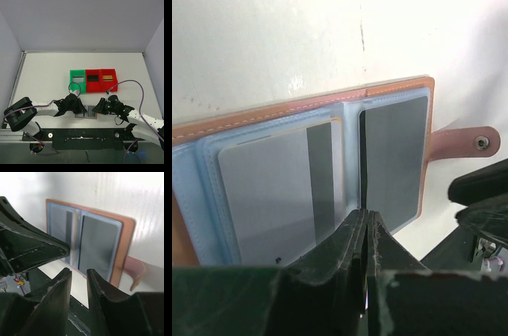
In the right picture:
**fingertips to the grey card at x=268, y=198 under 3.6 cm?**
No.

